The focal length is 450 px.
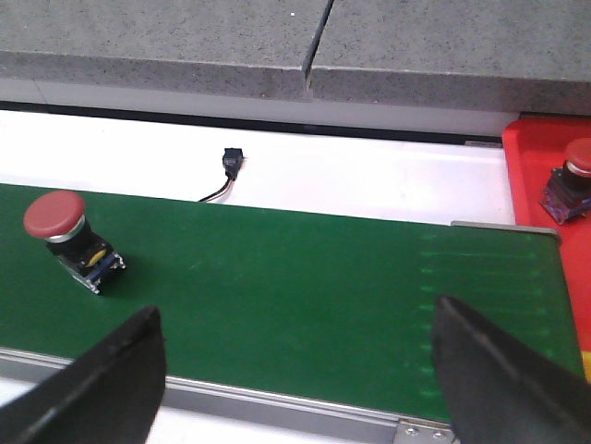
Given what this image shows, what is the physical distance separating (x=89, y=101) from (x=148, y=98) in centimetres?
8.8

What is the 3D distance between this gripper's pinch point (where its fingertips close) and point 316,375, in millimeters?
184

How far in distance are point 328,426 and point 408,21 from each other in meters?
0.415

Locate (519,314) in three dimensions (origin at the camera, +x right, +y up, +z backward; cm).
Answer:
(14.9, -6.7, -30.2)

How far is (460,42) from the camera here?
0.466 metres

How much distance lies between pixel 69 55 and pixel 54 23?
0.279ft

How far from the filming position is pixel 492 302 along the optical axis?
0.309 m

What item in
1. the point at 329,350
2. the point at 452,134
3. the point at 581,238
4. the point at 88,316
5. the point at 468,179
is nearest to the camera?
the point at 329,350

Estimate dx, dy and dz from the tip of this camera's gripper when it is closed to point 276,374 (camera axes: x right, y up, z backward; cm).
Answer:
(-1.3, -7.1, -17.2)

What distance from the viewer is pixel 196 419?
0.343m

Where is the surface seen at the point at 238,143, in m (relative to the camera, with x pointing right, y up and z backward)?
(-0.064, 0.080, -0.536)

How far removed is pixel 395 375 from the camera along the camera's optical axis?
0.283 metres

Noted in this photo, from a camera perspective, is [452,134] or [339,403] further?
[452,134]

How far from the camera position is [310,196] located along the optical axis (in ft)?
1.559

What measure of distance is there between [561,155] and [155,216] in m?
0.408

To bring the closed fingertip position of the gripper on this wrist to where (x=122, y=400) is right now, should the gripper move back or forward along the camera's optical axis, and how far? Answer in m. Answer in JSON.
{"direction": "back", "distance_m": 0.028}

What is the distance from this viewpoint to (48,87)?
58.1 centimetres

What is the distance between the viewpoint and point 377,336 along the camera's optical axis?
30.0cm

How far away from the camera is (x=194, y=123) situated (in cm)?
56.7

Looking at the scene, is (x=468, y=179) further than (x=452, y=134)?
No

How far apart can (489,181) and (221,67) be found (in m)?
0.301

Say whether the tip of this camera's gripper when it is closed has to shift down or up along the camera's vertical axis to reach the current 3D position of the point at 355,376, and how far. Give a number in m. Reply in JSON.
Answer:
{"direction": "down", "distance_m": 0.071}

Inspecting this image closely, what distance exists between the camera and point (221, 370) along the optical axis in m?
0.294

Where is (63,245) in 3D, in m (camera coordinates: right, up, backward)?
(-0.149, -0.022, -0.298)

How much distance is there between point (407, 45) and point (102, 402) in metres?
0.464

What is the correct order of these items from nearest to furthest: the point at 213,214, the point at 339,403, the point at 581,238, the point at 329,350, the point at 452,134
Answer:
the point at 339,403
the point at 329,350
the point at 213,214
the point at 581,238
the point at 452,134

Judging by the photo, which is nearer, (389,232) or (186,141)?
(389,232)
